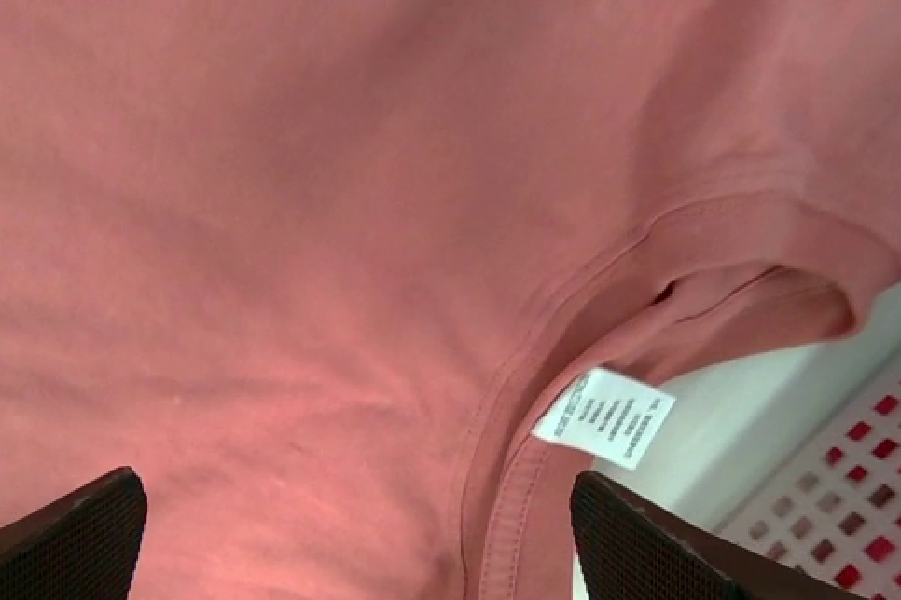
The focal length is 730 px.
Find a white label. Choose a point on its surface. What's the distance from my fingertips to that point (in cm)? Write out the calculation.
Where the fingertips would meet: at (352, 482), depth ≈ 14.9 cm
White label: at (610, 414), depth ≈ 21.9 cm
Forward = object depth − fingertip depth = 21.9 − 14.9 = 7.0 cm
Right of the fingertips ≈ 7.6 cm
Down from the fingertips ≈ -1.2 cm
Straight-line distance = √(forward² + right² + down²) = √(7.0² + 7.6² + (-1.2)²) = 10.4 cm
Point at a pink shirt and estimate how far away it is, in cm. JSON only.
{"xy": [265, 228], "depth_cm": 19.8}
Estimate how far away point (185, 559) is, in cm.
24.4
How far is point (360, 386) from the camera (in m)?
0.22
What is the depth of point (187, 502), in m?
0.23
